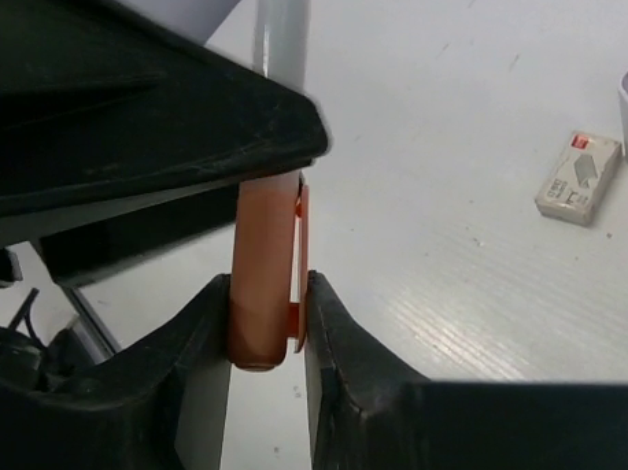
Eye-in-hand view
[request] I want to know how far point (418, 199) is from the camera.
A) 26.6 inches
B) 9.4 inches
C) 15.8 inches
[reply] C)
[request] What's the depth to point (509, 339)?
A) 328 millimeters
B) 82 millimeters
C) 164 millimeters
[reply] A)
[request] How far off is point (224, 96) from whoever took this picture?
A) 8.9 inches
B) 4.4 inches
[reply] B)
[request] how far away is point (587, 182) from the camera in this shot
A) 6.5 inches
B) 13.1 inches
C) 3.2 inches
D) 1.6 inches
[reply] B)
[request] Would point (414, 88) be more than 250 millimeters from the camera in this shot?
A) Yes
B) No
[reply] A)
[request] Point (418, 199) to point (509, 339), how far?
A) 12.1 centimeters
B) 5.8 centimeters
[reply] A)
